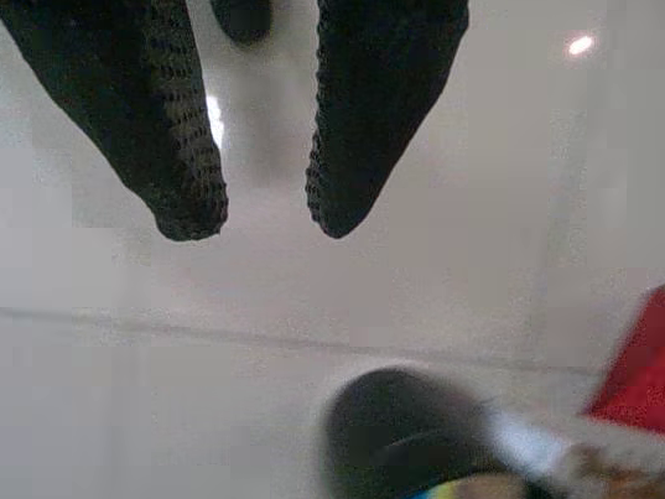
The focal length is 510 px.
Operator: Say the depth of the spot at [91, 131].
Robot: Judging by eye, the spot at [91, 131] is 6.4 centimetres from the camera.
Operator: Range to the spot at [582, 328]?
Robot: The spot at [582, 328] has a depth from the camera of 73.9 centimetres.
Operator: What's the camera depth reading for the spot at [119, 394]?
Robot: Measured from the camera, the spot at [119, 394] is 57.9 centimetres away.
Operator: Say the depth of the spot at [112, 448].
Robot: Judging by eye, the spot at [112, 448] is 60.2 centimetres from the camera.
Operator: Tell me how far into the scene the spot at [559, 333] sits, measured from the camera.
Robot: The picture puts the spot at [559, 333] at a depth of 73.1 centimetres.
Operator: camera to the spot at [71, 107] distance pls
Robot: From the lens, the spot at [71, 107] is about 6.1 centimetres away.
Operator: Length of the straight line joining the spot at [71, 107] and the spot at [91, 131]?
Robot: In the real scene, the spot at [71, 107] and the spot at [91, 131] are separated by 0.4 centimetres, point to point.
